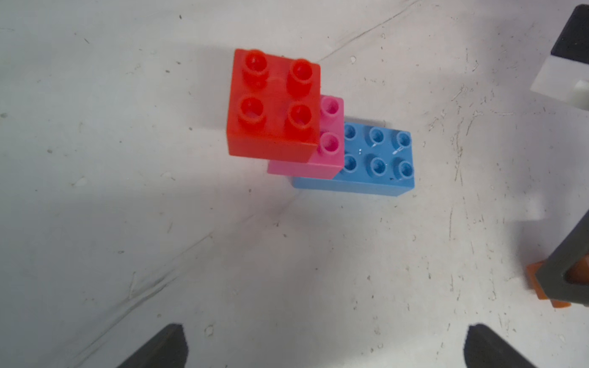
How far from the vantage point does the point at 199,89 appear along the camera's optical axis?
0.159 m

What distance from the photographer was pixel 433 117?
0.184 meters

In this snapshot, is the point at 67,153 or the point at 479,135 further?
the point at 479,135

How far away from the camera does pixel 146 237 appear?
0.452ft

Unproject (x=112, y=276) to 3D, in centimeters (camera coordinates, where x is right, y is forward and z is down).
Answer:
(-7.6, 13.2, 3.7)

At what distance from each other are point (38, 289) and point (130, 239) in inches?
1.37

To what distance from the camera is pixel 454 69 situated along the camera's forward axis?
19.9 cm

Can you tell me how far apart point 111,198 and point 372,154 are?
12.5 centimetres

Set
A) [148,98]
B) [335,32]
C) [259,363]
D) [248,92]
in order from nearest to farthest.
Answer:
[248,92] → [259,363] → [148,98] → [335,32]

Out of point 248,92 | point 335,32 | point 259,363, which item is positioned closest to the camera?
point 248,92

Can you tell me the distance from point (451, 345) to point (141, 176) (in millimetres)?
180

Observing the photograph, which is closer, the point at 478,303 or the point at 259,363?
the point at 259,363

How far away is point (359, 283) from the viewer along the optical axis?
149 millimetres

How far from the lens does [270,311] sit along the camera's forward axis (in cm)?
13.8

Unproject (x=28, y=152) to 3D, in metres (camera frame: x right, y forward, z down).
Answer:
(-0.114, 0.139, -0.013)

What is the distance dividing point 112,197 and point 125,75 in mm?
59

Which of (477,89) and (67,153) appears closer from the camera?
(67,153)

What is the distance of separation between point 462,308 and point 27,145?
229mm

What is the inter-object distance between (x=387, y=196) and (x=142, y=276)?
0.128 meters

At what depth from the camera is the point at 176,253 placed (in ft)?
0.453

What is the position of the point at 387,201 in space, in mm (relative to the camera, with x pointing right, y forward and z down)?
(56, 163, 10)

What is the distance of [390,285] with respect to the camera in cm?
15.1

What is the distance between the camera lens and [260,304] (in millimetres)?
138
